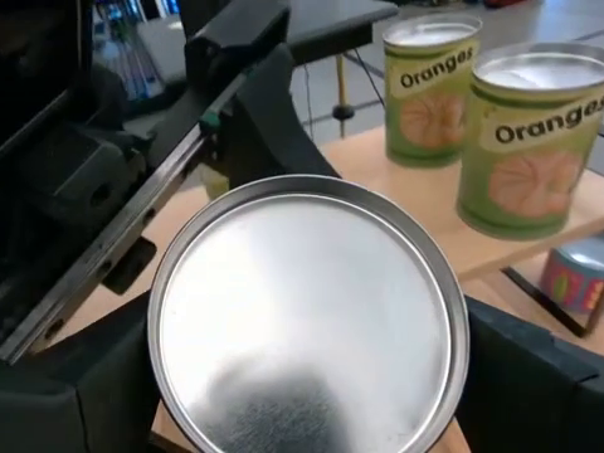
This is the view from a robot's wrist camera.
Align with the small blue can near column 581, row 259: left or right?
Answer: The small blue can near column 581, row 259? right.
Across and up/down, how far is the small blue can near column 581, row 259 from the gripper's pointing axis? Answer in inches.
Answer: The gripper should go 10.1 in to the right and 3.4 in down.
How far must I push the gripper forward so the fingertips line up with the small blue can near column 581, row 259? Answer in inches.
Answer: Approximately 8.5 in.
